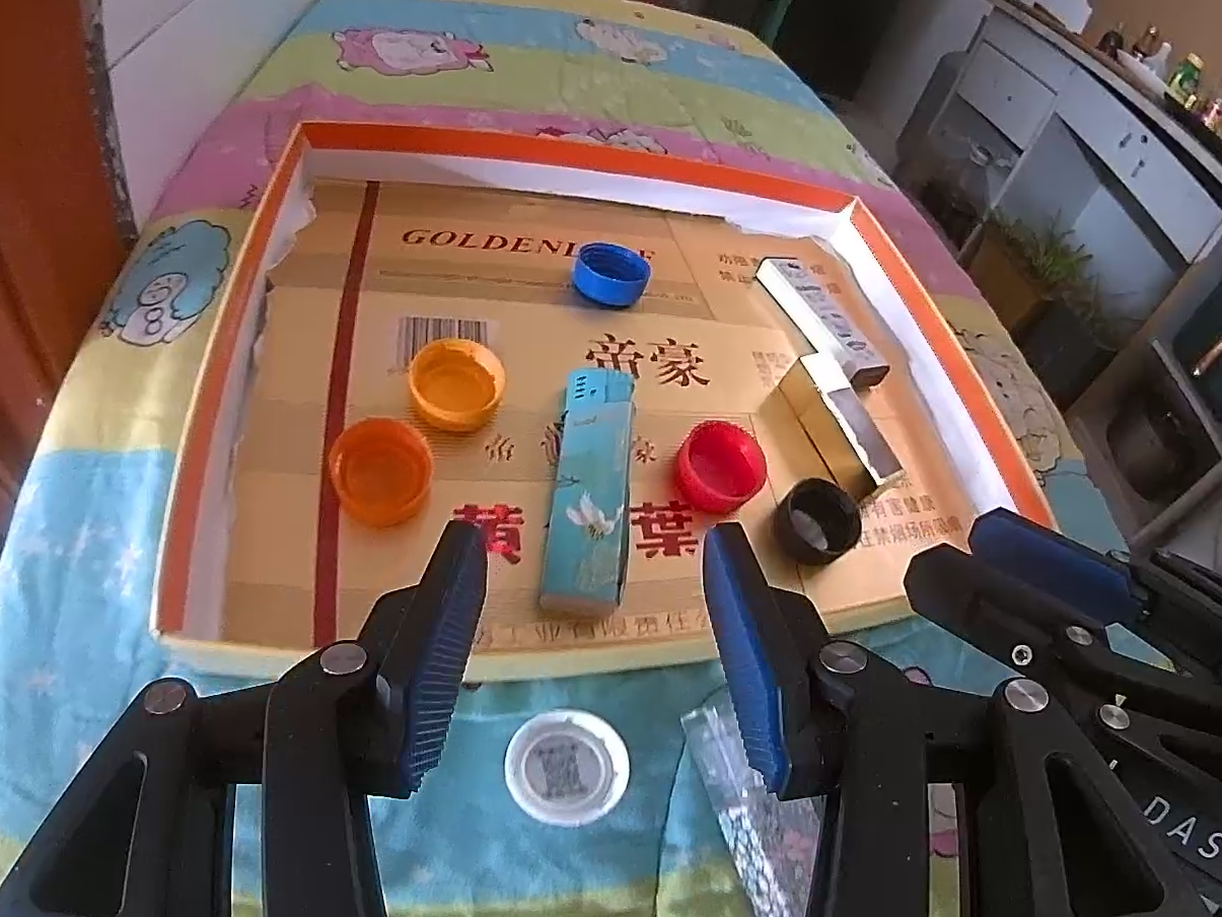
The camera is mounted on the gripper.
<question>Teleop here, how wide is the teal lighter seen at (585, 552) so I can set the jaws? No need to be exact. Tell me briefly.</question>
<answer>Something like 2 centimetres.</answer>
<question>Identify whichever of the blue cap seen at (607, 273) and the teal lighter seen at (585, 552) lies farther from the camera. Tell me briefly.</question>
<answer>It would be the blue cap.</answer>
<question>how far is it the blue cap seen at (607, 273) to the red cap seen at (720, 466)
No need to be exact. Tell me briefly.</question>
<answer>Close to 10 centimetres.</answer>
